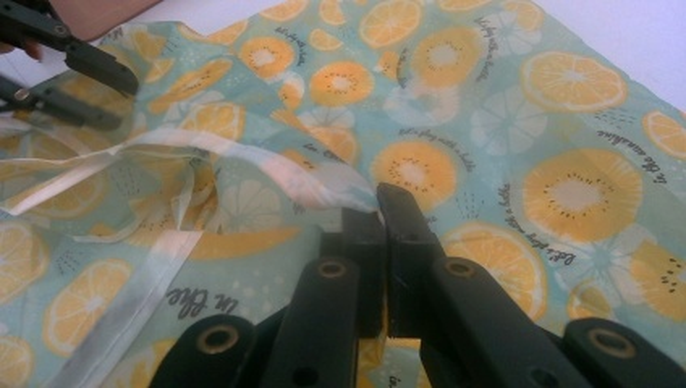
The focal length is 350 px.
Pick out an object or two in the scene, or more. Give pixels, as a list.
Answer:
- pale strap [91, 167]

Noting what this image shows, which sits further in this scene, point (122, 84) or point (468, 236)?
point (122, 84)

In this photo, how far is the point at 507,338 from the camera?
5.3 cm

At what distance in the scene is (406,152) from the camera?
0.678 feet

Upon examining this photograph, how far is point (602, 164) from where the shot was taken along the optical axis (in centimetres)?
17.1

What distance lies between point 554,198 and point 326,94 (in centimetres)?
15.5

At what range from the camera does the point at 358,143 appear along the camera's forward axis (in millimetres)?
217

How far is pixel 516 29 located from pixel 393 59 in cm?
8.0

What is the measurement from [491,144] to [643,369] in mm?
162

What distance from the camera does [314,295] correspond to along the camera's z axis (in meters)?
0.064

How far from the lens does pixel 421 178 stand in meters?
0.196

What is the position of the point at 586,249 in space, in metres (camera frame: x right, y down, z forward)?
(0.112, 0.026, 0.160)

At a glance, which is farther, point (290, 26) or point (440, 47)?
point (290, 26)

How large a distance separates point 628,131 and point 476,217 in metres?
0.084

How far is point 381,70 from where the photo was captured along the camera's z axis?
0.249m

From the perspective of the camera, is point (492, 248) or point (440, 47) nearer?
point (492, 248)

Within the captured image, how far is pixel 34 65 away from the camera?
0.326 m

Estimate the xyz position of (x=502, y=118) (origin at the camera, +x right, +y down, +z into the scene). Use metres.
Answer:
(0.093, -0.043, 0.203)
